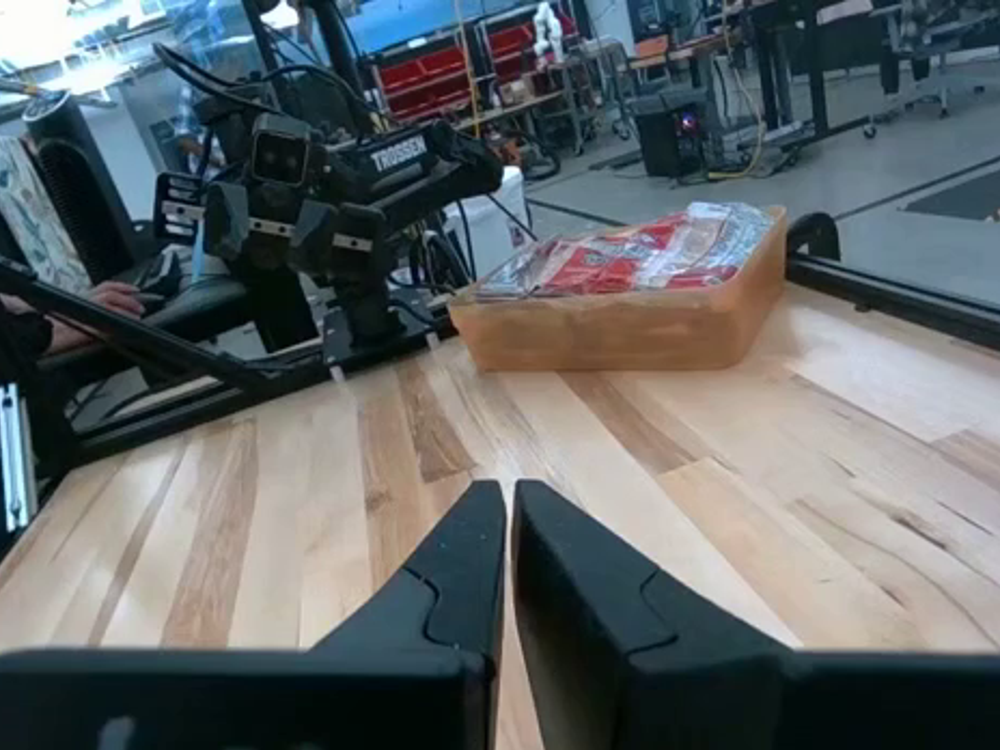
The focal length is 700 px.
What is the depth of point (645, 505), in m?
0.404
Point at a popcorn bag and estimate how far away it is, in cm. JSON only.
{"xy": [651, 294], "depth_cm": 53.4}
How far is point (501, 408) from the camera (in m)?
0.580
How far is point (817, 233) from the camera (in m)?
0.654
